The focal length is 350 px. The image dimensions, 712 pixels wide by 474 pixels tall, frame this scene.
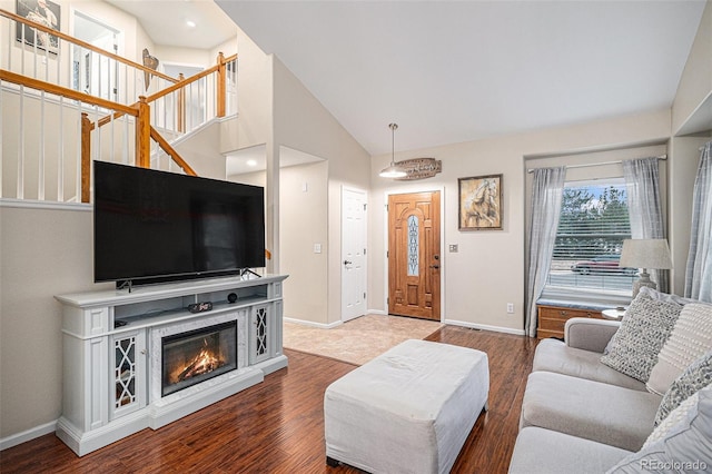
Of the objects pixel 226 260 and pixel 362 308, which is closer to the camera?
pixel 226 260

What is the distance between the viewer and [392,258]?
18.8 ft

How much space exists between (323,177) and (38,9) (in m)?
4.41

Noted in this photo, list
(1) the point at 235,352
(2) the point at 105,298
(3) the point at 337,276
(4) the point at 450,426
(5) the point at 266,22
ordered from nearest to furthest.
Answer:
(4) the point at 450,426 → (2) the point at 105,298 → (1) the point at 235,352 → (5) the point at 266,22 → (3) the point at 337,276

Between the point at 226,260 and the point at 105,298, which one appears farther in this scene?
the point at 226,260

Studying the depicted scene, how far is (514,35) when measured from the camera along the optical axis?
3268mm

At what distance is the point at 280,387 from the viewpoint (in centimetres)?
307

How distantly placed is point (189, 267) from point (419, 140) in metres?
3.76

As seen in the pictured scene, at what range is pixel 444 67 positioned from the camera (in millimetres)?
3809

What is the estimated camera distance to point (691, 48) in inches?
121

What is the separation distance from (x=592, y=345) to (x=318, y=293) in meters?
3.38

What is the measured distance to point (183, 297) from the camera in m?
2.90

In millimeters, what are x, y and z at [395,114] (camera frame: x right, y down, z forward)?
(539, -1678, 4734)

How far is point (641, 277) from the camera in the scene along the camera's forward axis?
3.50 meters

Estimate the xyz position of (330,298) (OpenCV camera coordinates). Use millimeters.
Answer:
(-360, 887, 4984)

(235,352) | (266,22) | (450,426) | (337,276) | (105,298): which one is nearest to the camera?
(450,426)

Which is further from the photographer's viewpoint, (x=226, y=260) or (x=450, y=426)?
(x=226, y=260)

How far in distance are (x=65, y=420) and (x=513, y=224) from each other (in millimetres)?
4952

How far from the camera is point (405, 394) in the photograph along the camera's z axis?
1.89m

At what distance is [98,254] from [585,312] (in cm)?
485

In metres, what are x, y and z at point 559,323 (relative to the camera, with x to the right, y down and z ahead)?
(2.54, 1.08, 4.33)

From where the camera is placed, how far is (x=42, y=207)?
2.33 m

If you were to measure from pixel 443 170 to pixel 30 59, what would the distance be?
18.9 feet
